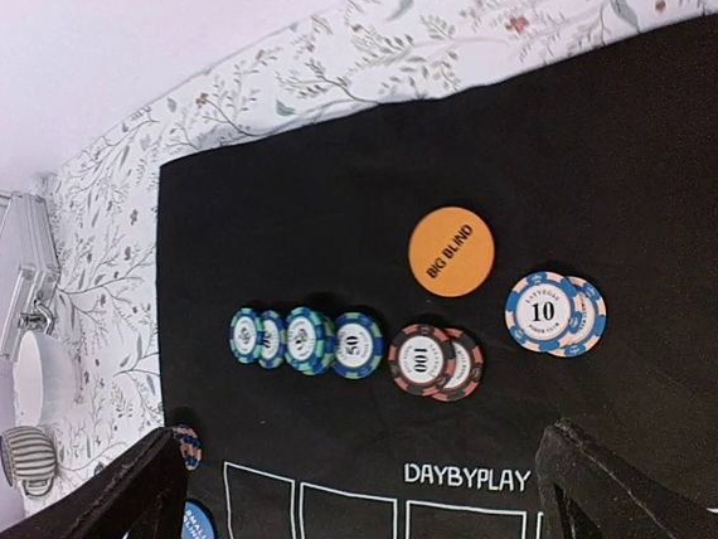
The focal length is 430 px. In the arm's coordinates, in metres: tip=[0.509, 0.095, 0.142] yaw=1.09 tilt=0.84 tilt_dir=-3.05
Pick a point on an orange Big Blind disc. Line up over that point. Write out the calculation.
Orange Big Blind disc: at (450, 255)
Going straight down, the gripper lands at: (496, 386)
Gap right in the picture ≈ -0.021 m
Gap up in the picture ≈ 0.073 m
Picture right, in the arm's axes = (cos(yaw), sin(yaw)) = (cos(1.09), sin(1.09)) = (0.462, 0.887)
Picture up, in the arm's axes = (-sin(yaw), cos(yaw)) = (-0.887, 0.462)
Move = gap right × picture right + gap up × picture up = -0.021 × (0.462, 0.887) + 0.073 × (-0.887, 0.462) = (-0.074, 0.015) m
New position = tip + move = (0.509, 0.095) + (-0.074, 0.015) = (0.435, 0.110) m
Length of the move = √((-0.074)² + 0.015²) = 0.076 m
Lined up already (within 0.02 m)? 0.076 ≥ 0.02, so no
